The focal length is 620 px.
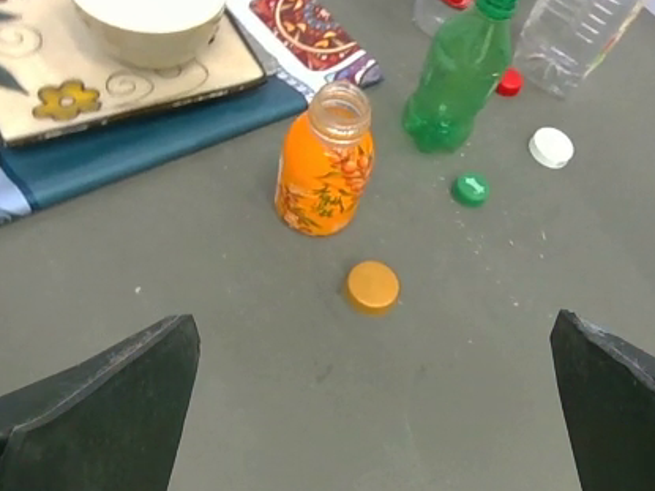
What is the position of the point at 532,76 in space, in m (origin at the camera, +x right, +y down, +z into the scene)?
(0.209, -0.172, 0.616)

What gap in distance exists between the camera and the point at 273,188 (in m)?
0.489

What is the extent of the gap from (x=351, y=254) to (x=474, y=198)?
0.400 feet

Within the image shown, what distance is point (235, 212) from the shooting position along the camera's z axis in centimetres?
47.0

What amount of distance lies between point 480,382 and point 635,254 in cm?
20.7

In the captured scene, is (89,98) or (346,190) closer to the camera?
(346,190)

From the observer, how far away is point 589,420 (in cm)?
11.9

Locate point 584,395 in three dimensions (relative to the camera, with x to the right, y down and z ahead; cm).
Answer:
(5.3, 3.1, 12.2)

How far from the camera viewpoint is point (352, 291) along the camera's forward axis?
1.455 feet

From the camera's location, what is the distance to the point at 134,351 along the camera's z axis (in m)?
0.120

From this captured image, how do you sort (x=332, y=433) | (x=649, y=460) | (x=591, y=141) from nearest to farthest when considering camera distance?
(x=649, y=460) < (x=332, y=433) < (x=591, y=141)

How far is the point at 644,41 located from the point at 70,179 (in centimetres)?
64.4

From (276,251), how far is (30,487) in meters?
0.377

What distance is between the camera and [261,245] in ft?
1.508

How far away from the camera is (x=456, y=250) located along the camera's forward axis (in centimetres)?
49.2

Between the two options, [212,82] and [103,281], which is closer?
[103,281]

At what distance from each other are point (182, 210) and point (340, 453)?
0.681ft

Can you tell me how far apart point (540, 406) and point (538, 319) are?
7.1cm

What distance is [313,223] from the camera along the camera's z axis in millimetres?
456

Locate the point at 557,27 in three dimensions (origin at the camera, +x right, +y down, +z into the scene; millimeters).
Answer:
(218, -207, 570)

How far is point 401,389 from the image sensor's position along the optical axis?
0.422 metres

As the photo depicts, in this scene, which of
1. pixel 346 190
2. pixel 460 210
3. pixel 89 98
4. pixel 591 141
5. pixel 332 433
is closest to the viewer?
pixel 332 433

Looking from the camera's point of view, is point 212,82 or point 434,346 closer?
point 434,346
